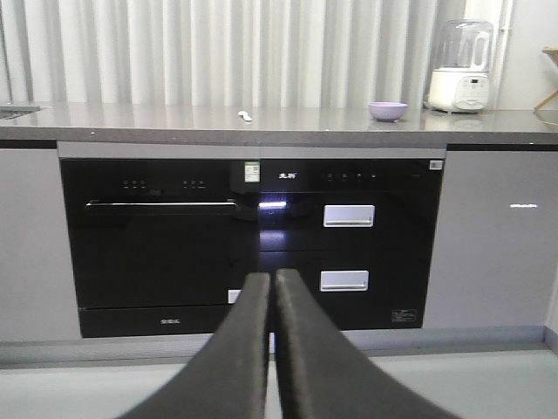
Check: the lavender bowl at (389, 111) nearer than 10 feet to camera? True or false?
=> true
What's the depth to the pale spoon at (245, 114)? Tell me briefly.
=> I'd estimate 5.0 feet.
How far from the camera would you say the surface at (205, 72) is? Tell me briefly.
=> 6.1 feet from the camera.
Estimate the camera's range to the surface at (253, 140). Tell me briefly.
=> 4.2 feet from the camera.
What's the distance from my viewpoint to the surface at (451, 261)? Tell me briefly.
=> I'd estimate 4.9 feet.
